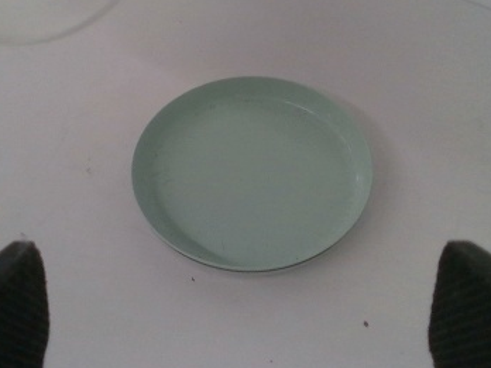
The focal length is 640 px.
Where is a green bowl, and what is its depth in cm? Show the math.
Position in the image: (251, 174)
Endpoints: (131, 174), (371, 174)
Span in pixels = 371 − 131 = 240 px
Actual span ≈ 18.8 cm
Distance from the camera = focal length × actual span ÷ span in pixels = 640 × 18.8 ÷ 240 = 50.1 cm
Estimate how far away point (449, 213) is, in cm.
48.3
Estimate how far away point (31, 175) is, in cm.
53.1
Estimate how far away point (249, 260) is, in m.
0.469
